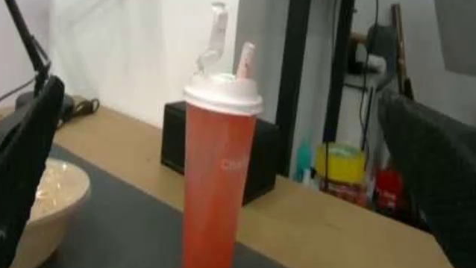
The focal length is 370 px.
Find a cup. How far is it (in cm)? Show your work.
Position in the image: (219, 173)
Endpoints: (184, 170), (247, 171)
Apparent span = sqrt((247 - 184)^2 + (171 - 170)^2) = 63 px
Actual span ≈ 6.9 cm
Distance from the camera = focal length * actual span / apparent span = 370 * 6.9 / 63 = 40.5 cm
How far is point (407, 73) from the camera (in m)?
2.33
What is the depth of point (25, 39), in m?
0.94
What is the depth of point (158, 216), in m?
0.57
